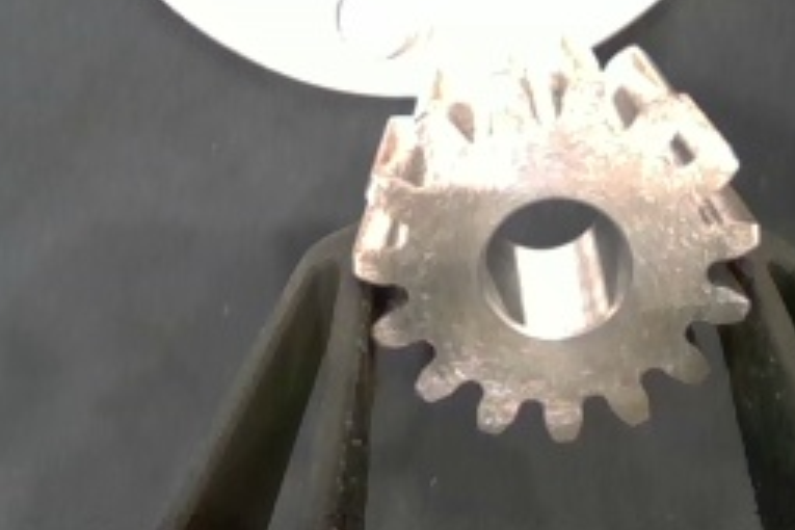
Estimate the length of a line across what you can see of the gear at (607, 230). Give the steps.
Physical size ≈ 3.6 cm
Opposite edges: (396, 286), (736, 197)
Size in the image = sqrt((736 - 396)^2 + (286 - 197)^2) = 351 px
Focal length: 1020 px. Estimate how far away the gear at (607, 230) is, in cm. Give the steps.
Depth = focal length * physical size / size in the image = 1020 * 3.6 / 351 = 10.5 cm
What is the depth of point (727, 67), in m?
0.191
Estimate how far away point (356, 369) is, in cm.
9.7
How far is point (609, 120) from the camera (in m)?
0.099
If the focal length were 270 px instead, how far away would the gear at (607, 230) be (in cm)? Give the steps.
Depth = focal length * physical size / size in the image = 270 * 3.6 / 351 = 2.8 cm
